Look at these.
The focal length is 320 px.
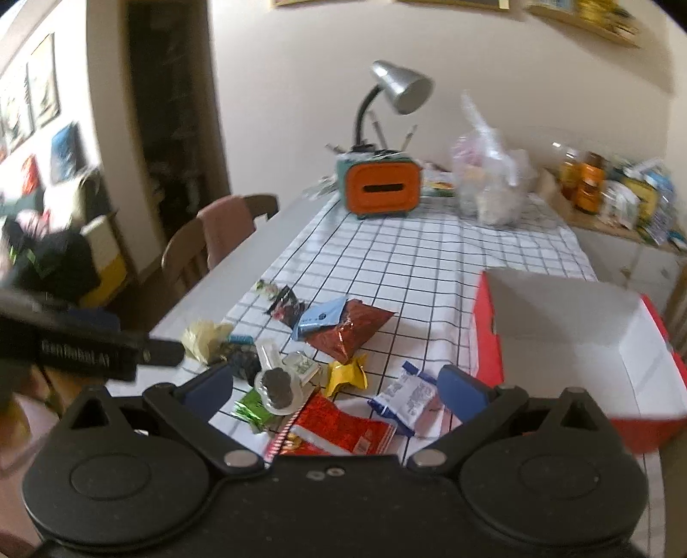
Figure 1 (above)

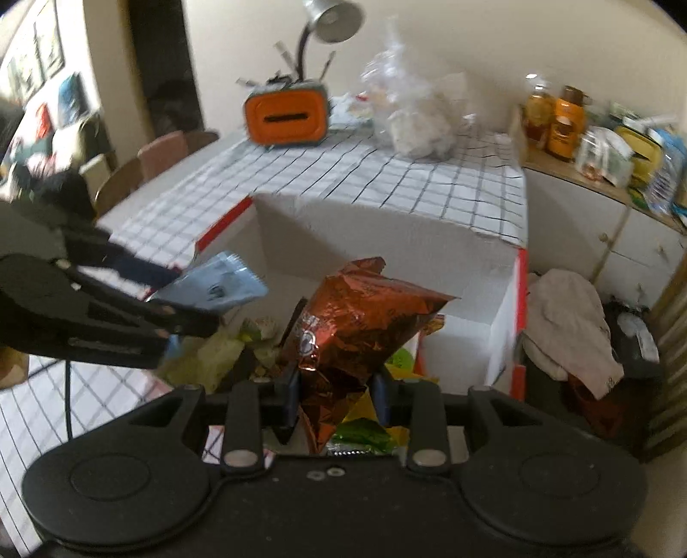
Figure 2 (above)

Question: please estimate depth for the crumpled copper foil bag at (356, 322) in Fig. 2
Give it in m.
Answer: about 0.117 m

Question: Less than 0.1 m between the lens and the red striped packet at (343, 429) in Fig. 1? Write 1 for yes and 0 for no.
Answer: 0

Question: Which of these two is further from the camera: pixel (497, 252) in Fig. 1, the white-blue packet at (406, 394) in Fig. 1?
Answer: pixel (497, 252) in Fig. 1

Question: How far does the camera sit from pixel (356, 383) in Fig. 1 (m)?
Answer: about 0.358 m

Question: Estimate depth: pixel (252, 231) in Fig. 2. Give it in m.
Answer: about 0.342 m

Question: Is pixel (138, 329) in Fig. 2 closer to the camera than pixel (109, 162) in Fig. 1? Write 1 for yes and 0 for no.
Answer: 1

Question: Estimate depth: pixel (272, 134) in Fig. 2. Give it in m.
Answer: about 0.659 m

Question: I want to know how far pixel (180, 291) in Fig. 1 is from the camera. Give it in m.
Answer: about 0.711 m

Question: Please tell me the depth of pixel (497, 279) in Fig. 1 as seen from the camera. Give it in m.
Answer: about 0.381 m

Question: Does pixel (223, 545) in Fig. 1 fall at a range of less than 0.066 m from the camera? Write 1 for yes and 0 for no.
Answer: 1

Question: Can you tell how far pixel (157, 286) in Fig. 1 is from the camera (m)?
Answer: about 1.975 m

